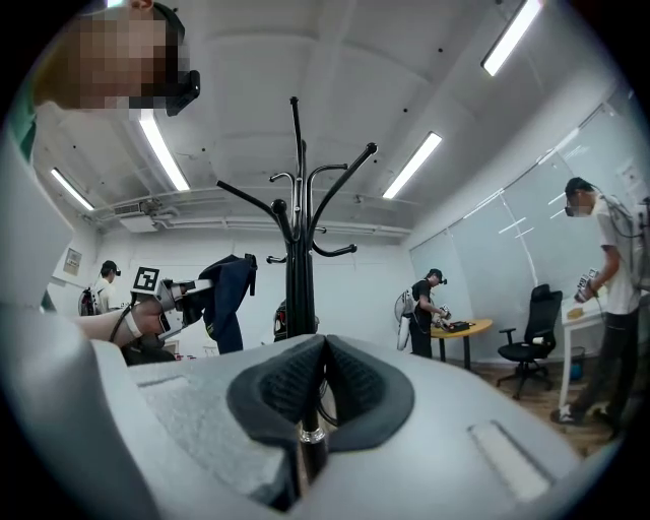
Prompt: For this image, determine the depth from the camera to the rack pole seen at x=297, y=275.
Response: 10.9 in

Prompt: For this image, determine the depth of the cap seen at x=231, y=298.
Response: 12.9 in

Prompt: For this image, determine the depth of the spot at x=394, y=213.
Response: 146.5 in

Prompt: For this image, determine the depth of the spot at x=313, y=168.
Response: 110.1 in

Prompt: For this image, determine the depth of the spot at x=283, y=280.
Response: 110.1 in

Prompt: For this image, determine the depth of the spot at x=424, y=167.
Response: 97.5 in

